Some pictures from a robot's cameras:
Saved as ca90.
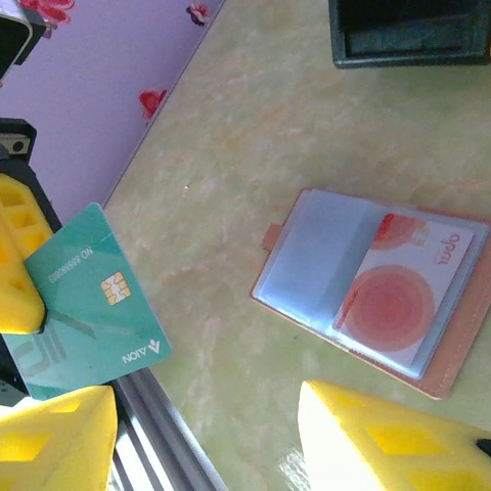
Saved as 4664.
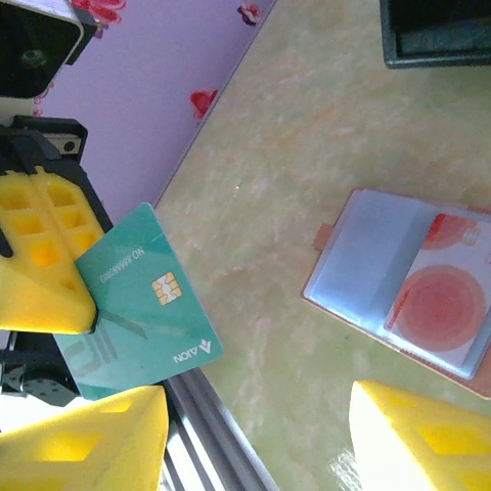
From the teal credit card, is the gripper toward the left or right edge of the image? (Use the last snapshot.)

right

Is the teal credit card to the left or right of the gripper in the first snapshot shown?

left

